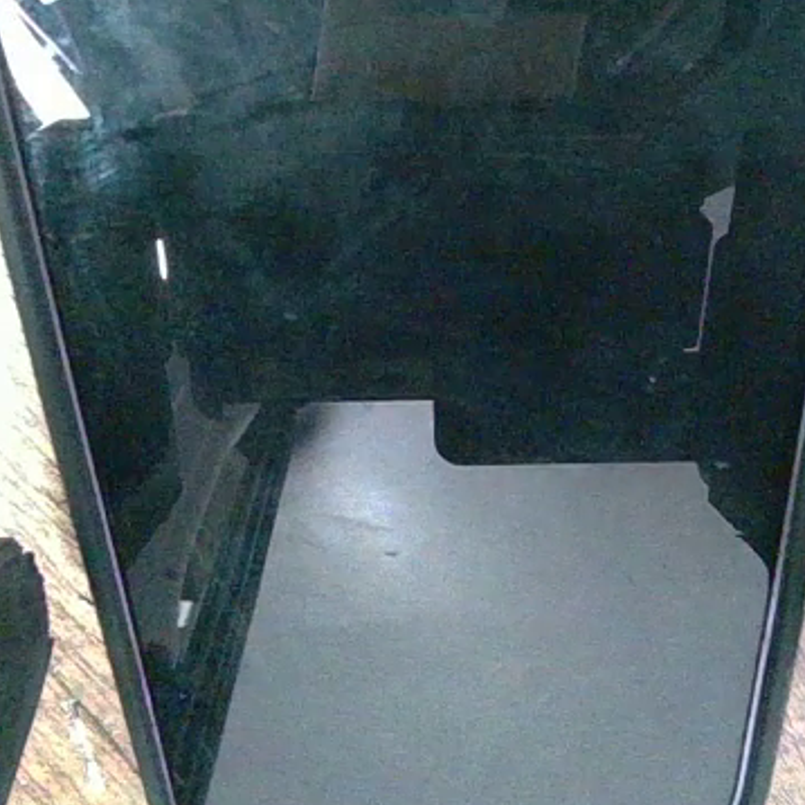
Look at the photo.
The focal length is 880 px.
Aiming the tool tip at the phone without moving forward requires 0.3 cm left and 5.5 cm up.
